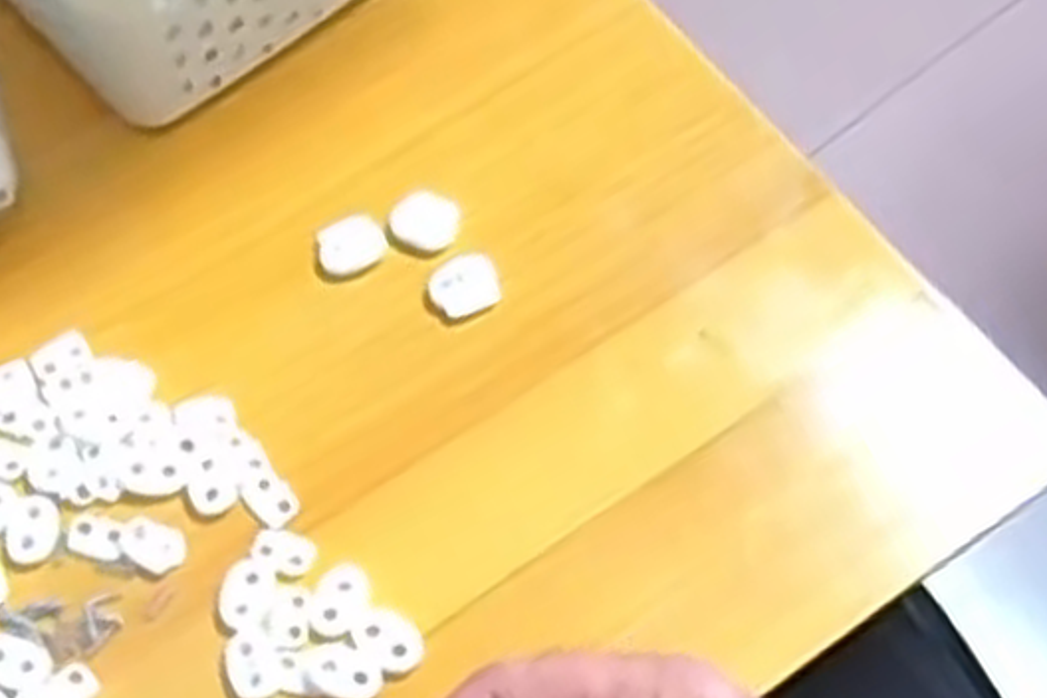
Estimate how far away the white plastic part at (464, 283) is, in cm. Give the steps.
Edges: (428, 301), (498, 272)
True size ~ 2.5 cm
Apparent size = sqrt((498 - 428)**2 + (301 - 272)**2) = 76 px
Focal length ~ 1500 px
Distance from the camera = focal length * true size / apparent size = 1500 * 2.5 / 76 = 49.3 cm
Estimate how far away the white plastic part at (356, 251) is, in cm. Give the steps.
Edges: (315, 265), (384, 230)
True size ~ 2.6 cm
Apparent size = sqrt((384 - 315)**2 + (265 - 230)**2) = 77 px
Distance from the camera = focal length * true size / apparent size = 1500 * 2.6 / 77 = 50.6 cm
